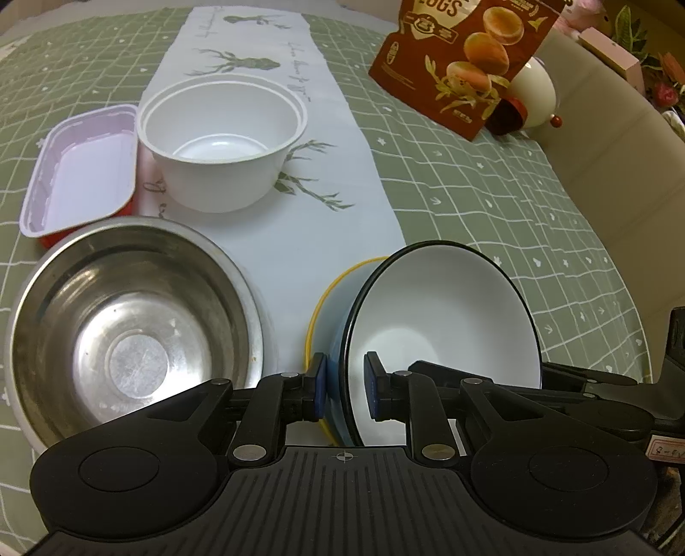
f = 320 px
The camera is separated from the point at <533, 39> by 0.352 m.
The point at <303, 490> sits 0.050 m from the camera.
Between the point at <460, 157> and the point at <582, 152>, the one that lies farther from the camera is the point at <582, 152>.
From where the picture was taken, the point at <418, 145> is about 0.437 m away.
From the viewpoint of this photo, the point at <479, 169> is 0.469 m away.
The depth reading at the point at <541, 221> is 0.464 m.
